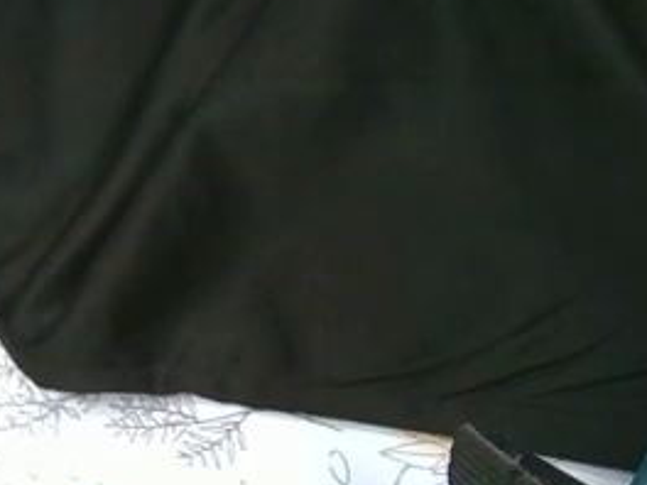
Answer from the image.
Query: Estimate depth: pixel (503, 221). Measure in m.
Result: Roughly 0.291 metres.
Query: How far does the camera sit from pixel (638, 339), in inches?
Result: Roughly 10.8 inches.
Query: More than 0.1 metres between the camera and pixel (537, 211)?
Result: Yes.
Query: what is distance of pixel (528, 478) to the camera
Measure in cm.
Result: Roughly 12.0 centimetres.
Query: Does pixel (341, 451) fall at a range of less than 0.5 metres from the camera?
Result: Yes.
